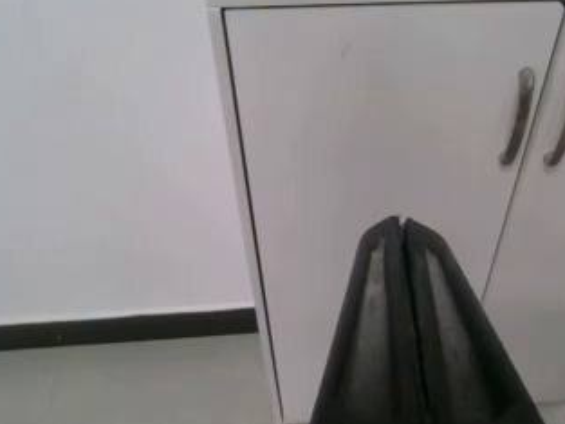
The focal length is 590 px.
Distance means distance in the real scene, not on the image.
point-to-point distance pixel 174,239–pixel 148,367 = 11.2 in
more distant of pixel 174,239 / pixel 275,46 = pixel 174,239
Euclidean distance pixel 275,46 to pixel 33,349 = 36.5 in
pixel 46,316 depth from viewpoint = 43.4 in
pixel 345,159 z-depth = 20.1 in
